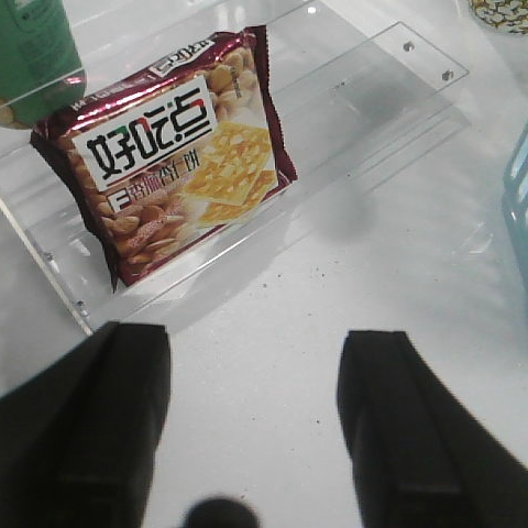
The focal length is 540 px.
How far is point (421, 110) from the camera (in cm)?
45.4
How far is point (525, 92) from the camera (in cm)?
46.4
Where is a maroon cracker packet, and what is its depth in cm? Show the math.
Pixel: (167, 156)
Edge pixels: (78, 206), (271, 98)
Apparent span = √((271 − 78)² + (206 − 98)²) = 221 px
Real span ≈ 13.5 cm
Depth = focal length × real span ÷ apparent span = 540 × 13.5 ÷ 221 = 33.0 cm
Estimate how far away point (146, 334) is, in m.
0.110
